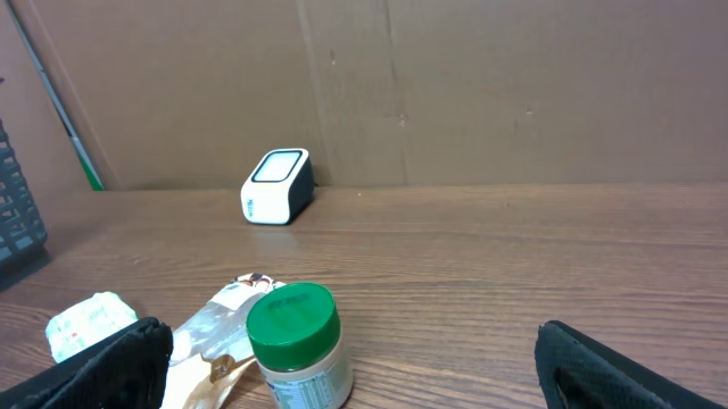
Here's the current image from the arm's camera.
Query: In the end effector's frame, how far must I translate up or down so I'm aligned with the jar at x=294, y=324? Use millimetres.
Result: down 111 millimetres
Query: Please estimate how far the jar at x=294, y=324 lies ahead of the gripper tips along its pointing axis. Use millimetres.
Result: 125 millimetres
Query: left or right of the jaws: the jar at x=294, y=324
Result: left
